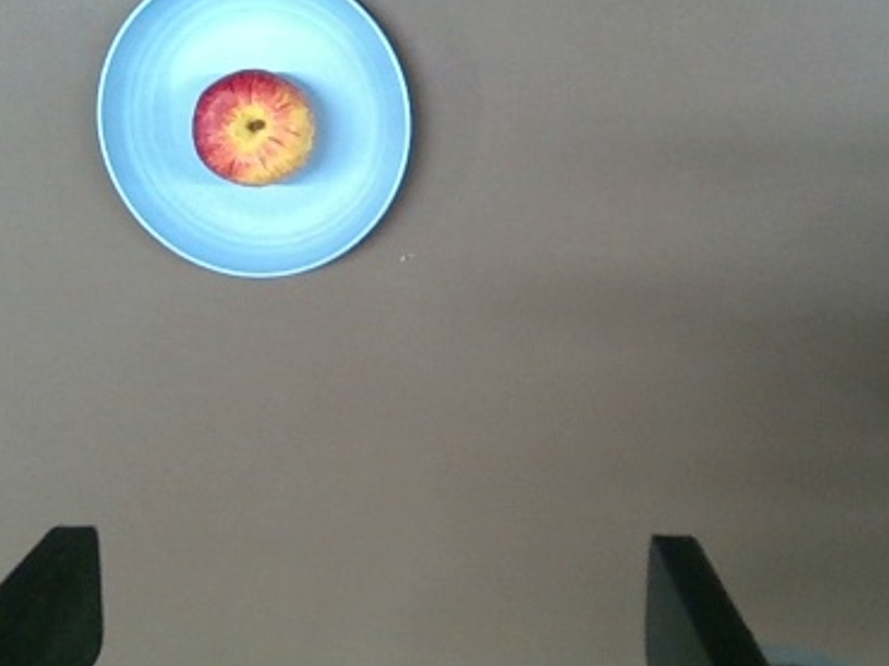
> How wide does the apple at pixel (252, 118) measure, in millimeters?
About 69 mm.
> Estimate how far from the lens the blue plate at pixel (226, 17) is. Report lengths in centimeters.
About 58.6 cm.
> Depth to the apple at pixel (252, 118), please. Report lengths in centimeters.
About 53.8 cm.
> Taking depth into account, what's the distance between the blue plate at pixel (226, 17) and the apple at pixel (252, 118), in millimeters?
About 88 mm.
